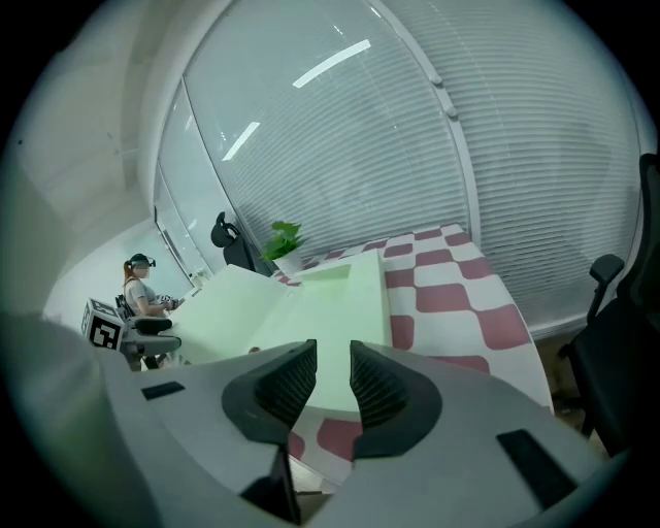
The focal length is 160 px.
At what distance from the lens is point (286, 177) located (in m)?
0.615

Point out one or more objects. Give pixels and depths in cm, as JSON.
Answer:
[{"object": "pale green folder", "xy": [309, 309], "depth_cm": 34.6}, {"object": "potted plant", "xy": [282, 244], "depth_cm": 54.9}]

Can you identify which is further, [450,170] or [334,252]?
[334,252]

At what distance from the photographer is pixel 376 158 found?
451 mm

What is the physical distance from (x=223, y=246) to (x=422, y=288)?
1123mm

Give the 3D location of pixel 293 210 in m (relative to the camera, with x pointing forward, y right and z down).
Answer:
(0.691, -0.175, -0.244)

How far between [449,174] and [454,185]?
0.037m

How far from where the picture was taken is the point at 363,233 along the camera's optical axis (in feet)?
2.015

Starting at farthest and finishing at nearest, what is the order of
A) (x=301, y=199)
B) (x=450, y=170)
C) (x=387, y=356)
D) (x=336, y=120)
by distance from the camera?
1. (x=301, y=199)
2. (x=336, y=120)
3. (x=450, y=170)
4. (x=387, y=356)

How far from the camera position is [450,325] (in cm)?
17.6

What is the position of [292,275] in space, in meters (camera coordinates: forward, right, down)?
(0.598, -0.152, 0.049)

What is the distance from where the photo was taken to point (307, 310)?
13.56 inches

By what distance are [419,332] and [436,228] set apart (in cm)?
39.8

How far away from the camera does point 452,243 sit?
33.6 centimetres

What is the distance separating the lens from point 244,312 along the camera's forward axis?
0.353 metres

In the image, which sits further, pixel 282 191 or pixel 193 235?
pixel 193 235

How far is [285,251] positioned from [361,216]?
12.57 inches

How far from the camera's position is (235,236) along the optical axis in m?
0.838
